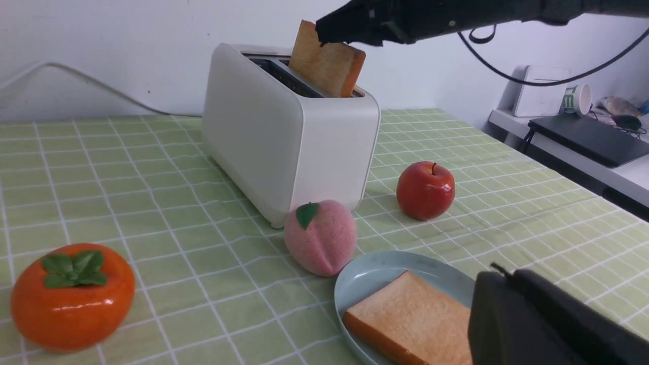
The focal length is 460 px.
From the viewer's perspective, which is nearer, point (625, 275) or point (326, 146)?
point (326, 146)

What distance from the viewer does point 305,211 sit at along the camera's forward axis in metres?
0.470

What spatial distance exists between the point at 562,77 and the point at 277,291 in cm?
131.8

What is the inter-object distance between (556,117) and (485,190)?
0.747m

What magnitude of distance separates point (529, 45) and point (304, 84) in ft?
3.145

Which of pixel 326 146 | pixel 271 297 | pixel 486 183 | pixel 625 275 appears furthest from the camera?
pixel 486 183

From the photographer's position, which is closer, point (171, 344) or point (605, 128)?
point (171, 344)

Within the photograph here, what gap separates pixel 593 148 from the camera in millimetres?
1181

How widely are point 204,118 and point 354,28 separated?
0.845 ft

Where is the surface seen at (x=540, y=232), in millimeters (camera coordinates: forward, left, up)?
(699, -324, -68)

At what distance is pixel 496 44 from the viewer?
1.170m

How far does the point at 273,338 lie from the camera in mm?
403

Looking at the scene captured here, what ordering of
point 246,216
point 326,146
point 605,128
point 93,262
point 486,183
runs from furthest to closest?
point 605,128 > point 486,183 > point 246,216 > point 326,146 > point 93,262

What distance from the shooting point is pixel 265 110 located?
0.499 meters

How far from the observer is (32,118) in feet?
2.147

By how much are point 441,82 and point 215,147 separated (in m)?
0.703

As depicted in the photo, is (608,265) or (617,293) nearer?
(617,293)

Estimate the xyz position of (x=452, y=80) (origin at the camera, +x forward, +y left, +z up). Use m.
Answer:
(1.145, -0.311, 0.269)

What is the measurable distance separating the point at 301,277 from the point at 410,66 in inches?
27.64

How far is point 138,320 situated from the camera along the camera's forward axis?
0.388 metres

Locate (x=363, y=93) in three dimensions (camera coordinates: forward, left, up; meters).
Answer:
(0.531, -0.042, 0.110)

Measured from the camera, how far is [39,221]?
18.27 inches

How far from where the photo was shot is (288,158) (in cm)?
48.1
